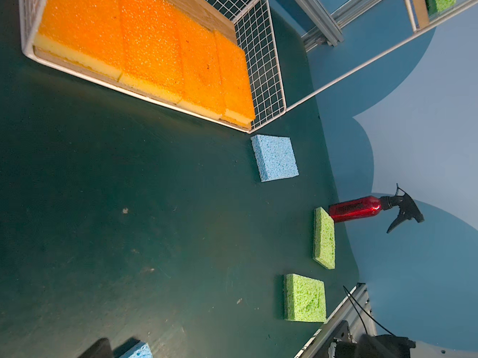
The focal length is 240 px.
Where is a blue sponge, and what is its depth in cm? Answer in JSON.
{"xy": [273, 152], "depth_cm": 44.8}
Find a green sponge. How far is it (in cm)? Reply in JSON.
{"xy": [305, 290], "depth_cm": 42.9}
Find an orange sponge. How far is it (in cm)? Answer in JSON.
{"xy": [79, 33], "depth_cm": 20.7}
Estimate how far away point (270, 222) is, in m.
0.425
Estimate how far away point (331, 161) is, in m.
0.760
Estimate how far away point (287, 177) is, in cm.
48.4
